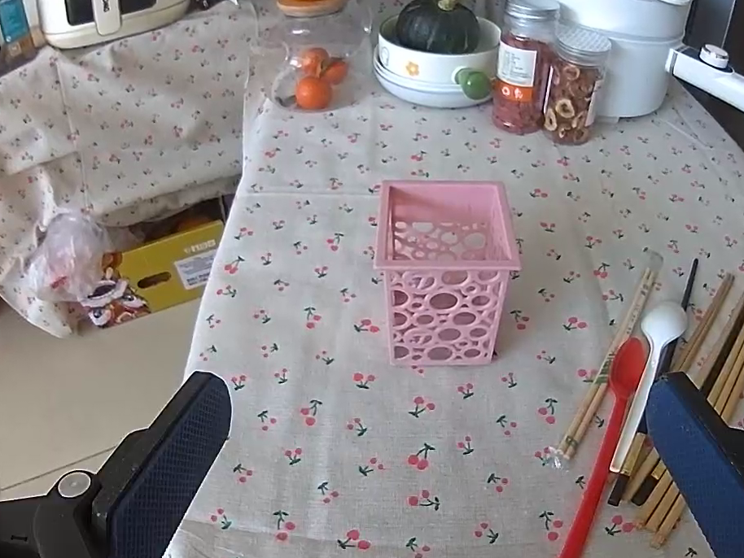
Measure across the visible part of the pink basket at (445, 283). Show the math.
Actual span ≈ 12.2 cm
Edges: (445, 180), (449, 365)
Span in the image = √((449 − 445)² + (365 − 180)²) = 185 px
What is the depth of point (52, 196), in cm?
53.4
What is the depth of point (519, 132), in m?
0.55
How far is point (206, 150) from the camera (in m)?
0.68
